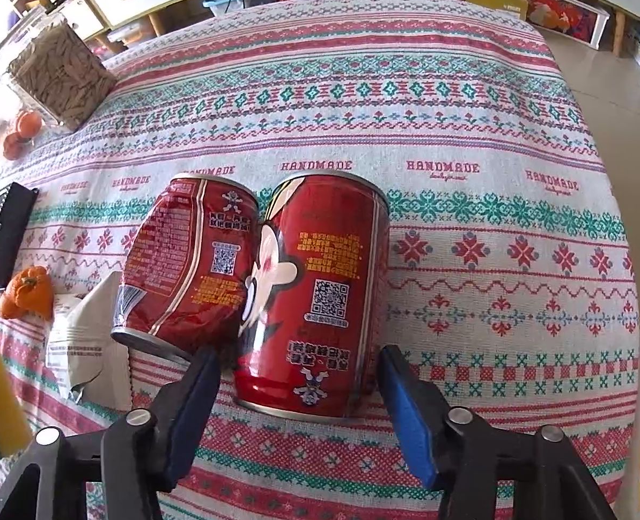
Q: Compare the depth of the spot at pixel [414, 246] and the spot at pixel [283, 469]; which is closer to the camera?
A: the spot at pixel [283, 469]
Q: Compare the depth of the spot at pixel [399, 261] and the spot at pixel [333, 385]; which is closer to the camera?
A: the spot at pixel [333, 385]
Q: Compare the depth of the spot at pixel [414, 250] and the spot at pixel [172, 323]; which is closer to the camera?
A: the spot at pixel [172, 323]
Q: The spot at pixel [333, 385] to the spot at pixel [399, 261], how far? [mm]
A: 76 mm
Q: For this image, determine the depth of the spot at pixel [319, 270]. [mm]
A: 102 mm
